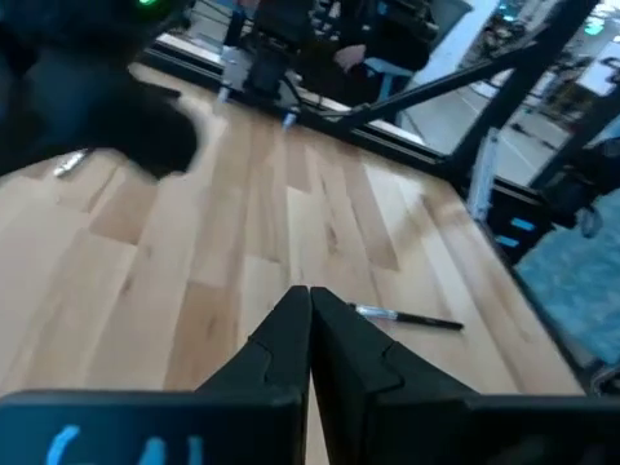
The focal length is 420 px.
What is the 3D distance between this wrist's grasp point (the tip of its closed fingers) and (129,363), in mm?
185

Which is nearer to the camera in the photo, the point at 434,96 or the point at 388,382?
the point at 388,382

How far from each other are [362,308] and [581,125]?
271.9 cm

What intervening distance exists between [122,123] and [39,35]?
3.02 inches

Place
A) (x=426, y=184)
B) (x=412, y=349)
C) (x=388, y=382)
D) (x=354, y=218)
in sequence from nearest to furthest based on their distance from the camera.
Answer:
(x=388, y=382) < (x=412, y=349) < (x=354, y=218) < (x=426, y=184)

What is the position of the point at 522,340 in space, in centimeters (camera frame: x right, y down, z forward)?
(22.5, 11.5, 46.1)

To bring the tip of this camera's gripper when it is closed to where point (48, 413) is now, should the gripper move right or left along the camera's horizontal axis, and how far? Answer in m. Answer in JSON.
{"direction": "left", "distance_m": 0.023}

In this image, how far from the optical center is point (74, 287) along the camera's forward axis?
0.876 feet

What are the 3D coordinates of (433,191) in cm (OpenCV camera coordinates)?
(19.6, -6.5, 68.9)

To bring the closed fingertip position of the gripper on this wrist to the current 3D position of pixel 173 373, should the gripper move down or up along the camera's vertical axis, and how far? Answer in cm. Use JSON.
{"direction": "down", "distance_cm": 6.8}

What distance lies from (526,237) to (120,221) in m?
0.755

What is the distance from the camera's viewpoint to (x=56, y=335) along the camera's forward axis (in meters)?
0.237

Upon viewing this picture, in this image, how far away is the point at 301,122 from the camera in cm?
66.4

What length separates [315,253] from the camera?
0.419m

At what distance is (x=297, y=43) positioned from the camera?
1.939ft

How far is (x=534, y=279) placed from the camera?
260.9 centimetres

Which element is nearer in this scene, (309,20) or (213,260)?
(213,260)

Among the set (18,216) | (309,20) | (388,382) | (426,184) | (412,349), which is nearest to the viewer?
(388,382)

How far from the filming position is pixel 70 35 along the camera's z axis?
0.579 feet

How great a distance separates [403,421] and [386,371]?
1.3cm

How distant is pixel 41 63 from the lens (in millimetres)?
147

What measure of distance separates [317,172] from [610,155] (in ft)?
1.793

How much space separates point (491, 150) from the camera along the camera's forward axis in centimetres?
69.9

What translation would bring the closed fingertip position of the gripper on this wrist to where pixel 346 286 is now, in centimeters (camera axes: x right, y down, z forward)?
(3.3, 3.1, 29.1)

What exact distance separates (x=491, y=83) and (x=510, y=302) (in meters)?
0.354

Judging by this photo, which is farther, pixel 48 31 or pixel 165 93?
pixel 165 93

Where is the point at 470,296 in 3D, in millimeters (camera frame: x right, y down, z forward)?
(180, 72, 485)
